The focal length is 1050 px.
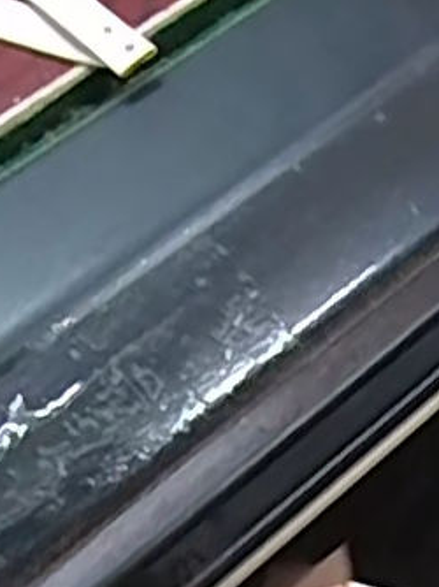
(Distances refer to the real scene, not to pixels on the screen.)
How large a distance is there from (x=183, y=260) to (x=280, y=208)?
2.3 cm

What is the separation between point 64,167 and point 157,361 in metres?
0.04

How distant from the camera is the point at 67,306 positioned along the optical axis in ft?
0.64

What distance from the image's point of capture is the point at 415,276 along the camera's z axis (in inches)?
8.31

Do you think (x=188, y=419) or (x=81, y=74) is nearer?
(x=188, y=419)

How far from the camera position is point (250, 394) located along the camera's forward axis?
196 millimetres

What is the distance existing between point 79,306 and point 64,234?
1.6 cm

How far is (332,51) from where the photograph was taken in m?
0.23

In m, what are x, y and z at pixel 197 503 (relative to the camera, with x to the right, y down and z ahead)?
(-0.004, 0.039, 0.189)

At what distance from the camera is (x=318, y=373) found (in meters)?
0.20

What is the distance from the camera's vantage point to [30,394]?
7.39 inches

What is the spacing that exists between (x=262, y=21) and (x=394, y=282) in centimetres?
6.8

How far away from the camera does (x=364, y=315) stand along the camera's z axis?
0.679ft

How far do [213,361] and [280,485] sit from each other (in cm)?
4.3

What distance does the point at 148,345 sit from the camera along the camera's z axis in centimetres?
19.5

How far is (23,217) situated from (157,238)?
2.6 centimetres

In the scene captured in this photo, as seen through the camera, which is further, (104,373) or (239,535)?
(239,535)

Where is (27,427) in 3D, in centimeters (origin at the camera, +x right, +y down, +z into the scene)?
(-3.4, 2.4, 18.5)

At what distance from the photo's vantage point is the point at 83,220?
204 millimetres

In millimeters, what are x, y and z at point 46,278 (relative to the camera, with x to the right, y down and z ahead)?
(-33, -3, 198)

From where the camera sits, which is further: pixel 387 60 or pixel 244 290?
pixel 387 60
